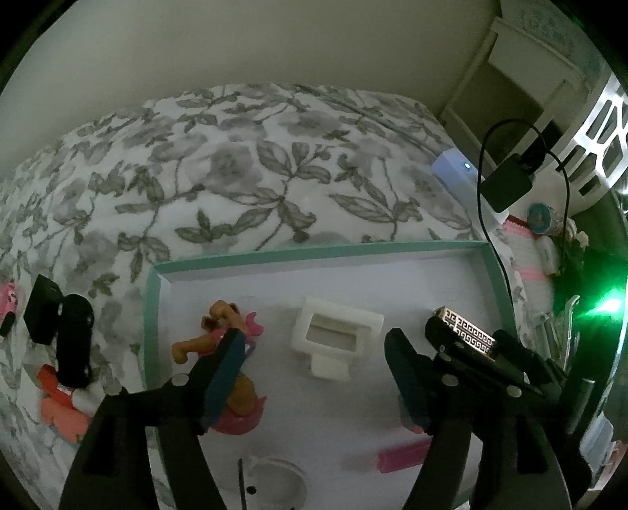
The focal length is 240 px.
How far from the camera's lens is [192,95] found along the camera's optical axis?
0.851ft

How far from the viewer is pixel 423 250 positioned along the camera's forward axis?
18.9 cm

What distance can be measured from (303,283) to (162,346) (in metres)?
0.11

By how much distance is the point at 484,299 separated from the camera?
20.2cm

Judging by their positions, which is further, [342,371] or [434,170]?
[434,170]

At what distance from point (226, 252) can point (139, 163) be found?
0.17 meters

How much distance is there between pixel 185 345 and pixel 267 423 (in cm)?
7.5

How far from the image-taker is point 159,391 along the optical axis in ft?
0.21

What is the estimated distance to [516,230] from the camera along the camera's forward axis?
28.0cm

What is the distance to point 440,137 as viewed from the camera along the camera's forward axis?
312 mm

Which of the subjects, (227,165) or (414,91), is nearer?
(227,165)

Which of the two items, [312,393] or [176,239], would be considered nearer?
[312,393]

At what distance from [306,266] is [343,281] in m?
0.03

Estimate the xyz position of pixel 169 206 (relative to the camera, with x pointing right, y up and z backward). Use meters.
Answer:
(-0.124, 0.054, -0.178)

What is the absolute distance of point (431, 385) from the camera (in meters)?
0.07

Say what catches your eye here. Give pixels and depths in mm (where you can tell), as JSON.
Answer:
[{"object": "shallow teal-rimmed box", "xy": [157, 275], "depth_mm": 140}, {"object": "flowery bedspread", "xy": [236, 165], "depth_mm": 209}, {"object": "pink strip", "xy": [400, 459], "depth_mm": 128}, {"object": "black toy car", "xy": [75, 337]}]

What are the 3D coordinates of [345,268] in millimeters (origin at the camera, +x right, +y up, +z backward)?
(26, 1, -188)

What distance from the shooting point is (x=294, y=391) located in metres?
0.15
